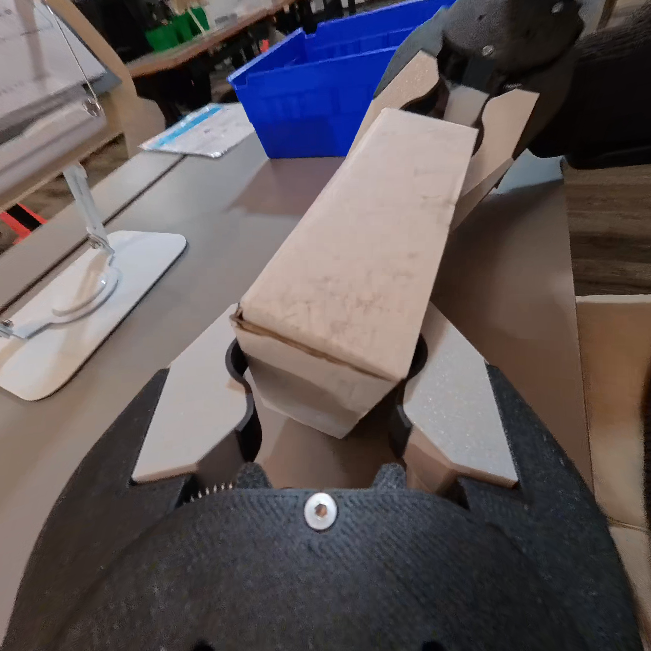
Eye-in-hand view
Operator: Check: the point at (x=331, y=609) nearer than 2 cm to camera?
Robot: No
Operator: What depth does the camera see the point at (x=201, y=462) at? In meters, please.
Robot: 0.062 m
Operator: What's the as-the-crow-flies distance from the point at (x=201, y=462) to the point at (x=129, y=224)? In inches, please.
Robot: 18.7 in
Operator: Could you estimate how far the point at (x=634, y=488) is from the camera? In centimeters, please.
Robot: 18.1 cm
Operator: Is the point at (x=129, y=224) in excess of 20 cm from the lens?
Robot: Yes
